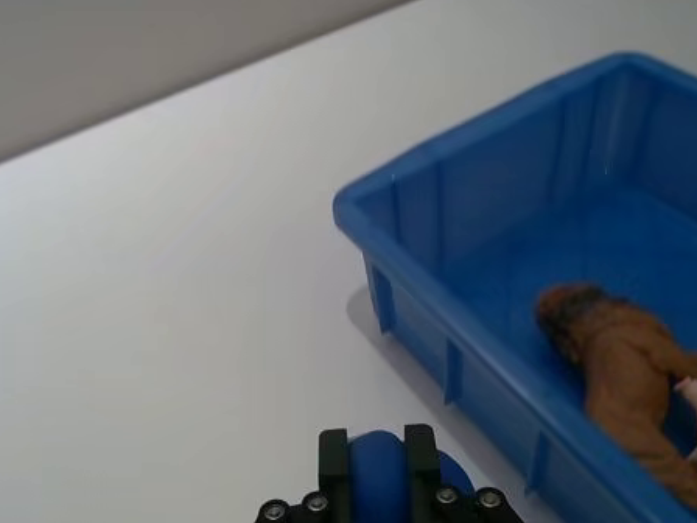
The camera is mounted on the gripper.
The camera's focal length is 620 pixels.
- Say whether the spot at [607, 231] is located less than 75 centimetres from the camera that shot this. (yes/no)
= yes
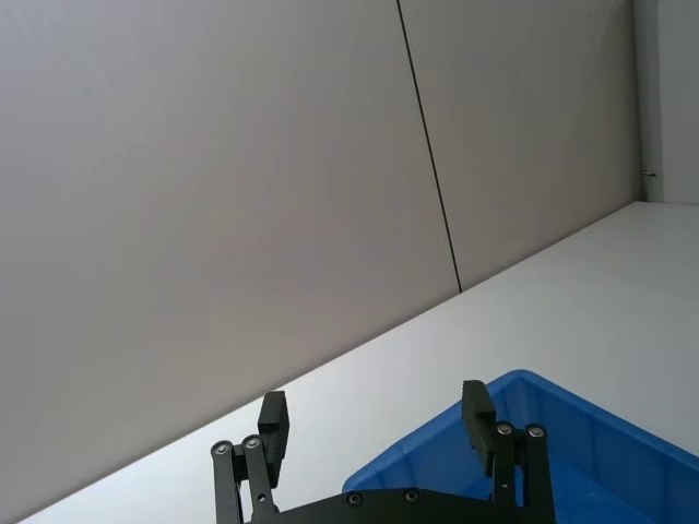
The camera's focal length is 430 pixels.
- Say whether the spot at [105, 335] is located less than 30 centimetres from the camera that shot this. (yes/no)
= no
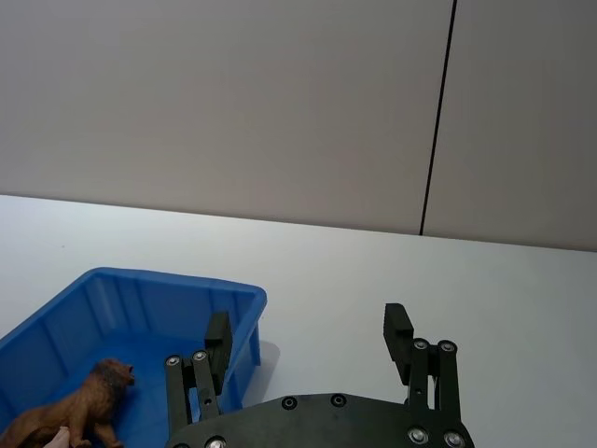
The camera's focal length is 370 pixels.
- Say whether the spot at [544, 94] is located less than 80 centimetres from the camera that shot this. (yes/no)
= yes
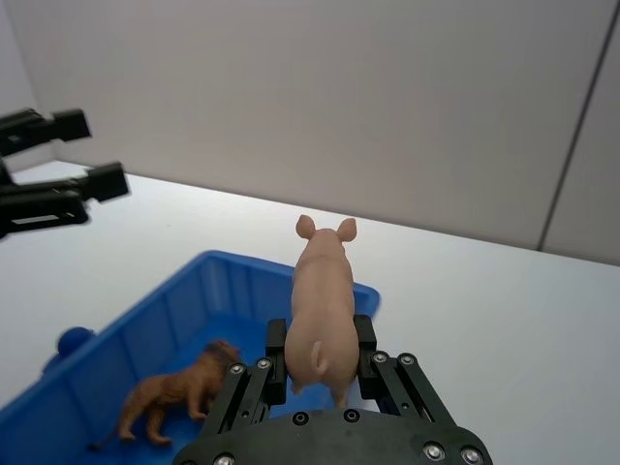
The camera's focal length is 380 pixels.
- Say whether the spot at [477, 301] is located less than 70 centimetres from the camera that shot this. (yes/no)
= yes
